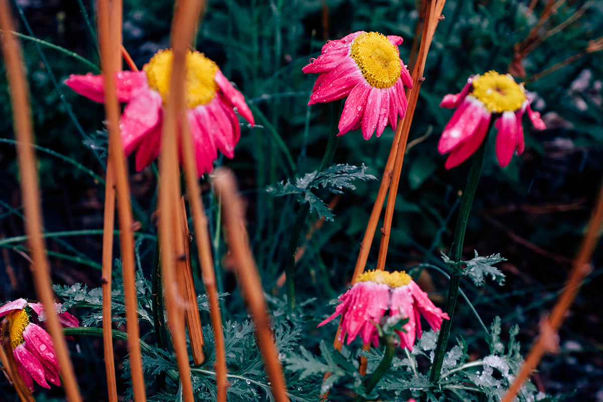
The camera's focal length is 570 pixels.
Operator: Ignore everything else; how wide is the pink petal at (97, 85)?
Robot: Approximately 0.010 meters.
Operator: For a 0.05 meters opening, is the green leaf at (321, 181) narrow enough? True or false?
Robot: True.
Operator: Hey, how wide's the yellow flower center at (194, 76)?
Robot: Approximately 0.029 meters.
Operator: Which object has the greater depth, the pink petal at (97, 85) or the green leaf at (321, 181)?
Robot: The green leaf.
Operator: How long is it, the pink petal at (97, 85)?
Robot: Approximately 0.029 meters.
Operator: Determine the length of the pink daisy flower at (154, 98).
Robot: Approximately 0.071 meters.
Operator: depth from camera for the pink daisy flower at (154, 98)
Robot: Approximately 0.205 meters.
